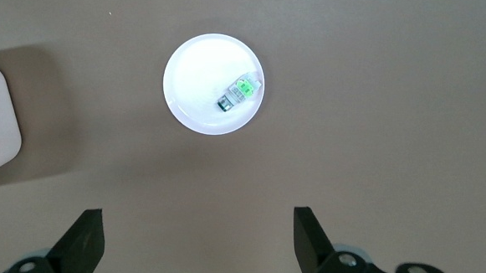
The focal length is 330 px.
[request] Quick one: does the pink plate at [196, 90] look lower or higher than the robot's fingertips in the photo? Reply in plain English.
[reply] In the photo, the pink plate at [196, 90] appears higher than the robot's fingertips.
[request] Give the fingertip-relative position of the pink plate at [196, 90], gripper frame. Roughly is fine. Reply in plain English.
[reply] Go 3 centimeters left, 2 centimeters up and 44 centimeters forward.
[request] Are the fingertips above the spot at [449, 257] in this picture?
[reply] Yes.
